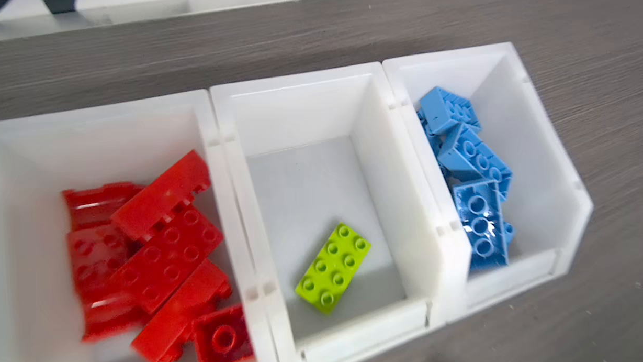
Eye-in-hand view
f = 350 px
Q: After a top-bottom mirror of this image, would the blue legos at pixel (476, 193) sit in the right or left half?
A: Right
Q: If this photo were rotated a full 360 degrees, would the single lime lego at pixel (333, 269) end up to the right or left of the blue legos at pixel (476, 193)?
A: Left
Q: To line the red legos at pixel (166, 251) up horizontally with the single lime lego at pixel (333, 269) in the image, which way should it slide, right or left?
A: Right
